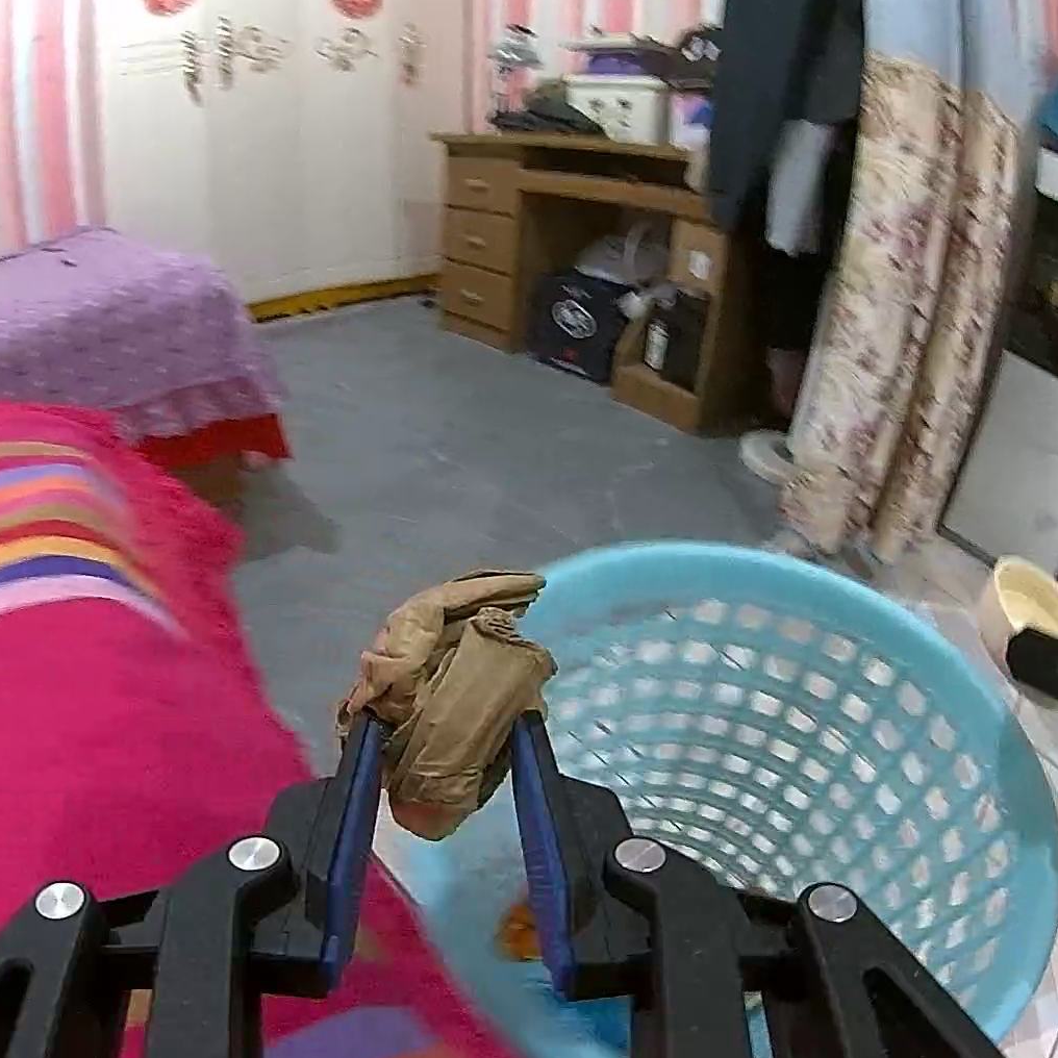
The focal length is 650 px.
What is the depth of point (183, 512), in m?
0.45
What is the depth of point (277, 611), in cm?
100.6
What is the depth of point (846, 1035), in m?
0.04
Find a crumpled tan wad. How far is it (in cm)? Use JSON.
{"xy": [458, 681], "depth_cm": 11.7}
